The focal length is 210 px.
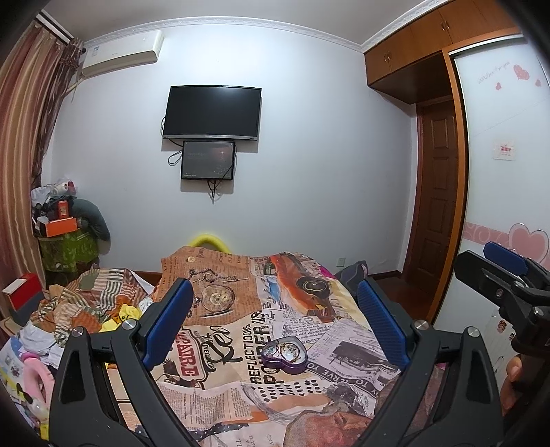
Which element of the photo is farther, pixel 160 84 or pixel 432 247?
pixel 432 247

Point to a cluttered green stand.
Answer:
[65, 248]

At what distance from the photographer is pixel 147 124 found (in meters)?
1.309

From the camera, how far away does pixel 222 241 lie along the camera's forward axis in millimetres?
1630

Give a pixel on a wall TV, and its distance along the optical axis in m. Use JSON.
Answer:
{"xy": [212, 112], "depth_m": 1.352}

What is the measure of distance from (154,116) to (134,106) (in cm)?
23.9

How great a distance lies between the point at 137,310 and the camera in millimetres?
607

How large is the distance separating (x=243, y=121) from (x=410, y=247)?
6.783 feet

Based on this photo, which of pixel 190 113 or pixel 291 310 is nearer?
pixel 291 310

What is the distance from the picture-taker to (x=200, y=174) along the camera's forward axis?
142.4 centimetres

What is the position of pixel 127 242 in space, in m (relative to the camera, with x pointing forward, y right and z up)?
(1.435, -1.226, -0.173)

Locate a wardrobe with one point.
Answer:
[502, 193]

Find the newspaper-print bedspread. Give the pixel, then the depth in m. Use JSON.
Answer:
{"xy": [241, 385], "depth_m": 0.299}

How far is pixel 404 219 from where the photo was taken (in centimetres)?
203.6

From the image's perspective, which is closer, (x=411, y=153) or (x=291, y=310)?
(x=291, y=310)

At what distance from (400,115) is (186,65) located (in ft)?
7.077

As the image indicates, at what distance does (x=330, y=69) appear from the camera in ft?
5.051

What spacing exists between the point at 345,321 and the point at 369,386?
0.881 ft

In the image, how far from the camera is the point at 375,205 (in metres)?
1.897

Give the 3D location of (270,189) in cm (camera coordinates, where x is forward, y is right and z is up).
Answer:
(163.7, -3.9, 25.3)

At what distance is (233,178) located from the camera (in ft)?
5.091

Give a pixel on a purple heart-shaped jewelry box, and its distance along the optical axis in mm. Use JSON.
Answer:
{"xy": [284, 354], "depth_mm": 393}
